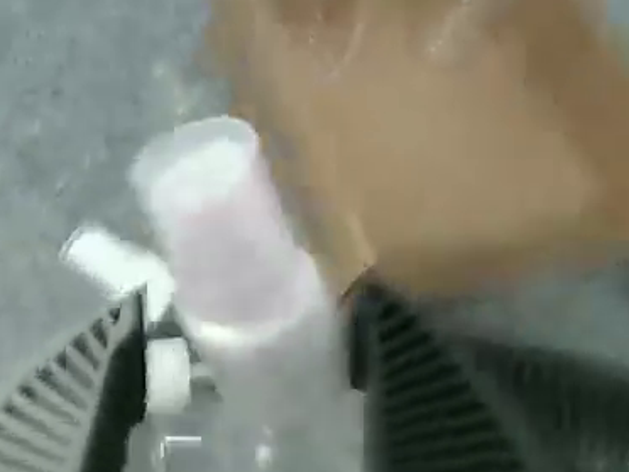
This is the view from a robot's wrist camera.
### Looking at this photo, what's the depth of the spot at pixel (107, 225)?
About 303 mm from the camera.

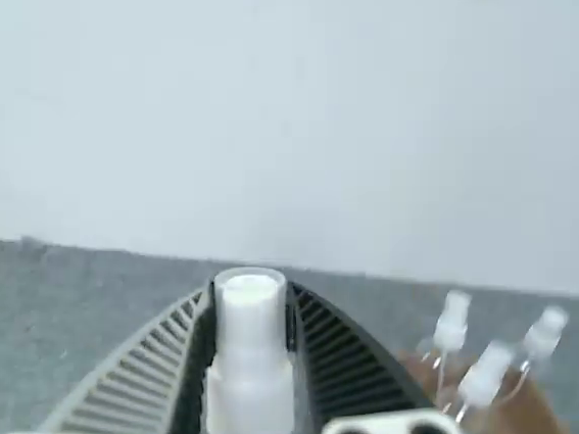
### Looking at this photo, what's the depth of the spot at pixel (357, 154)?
About 589 mm from the camera.

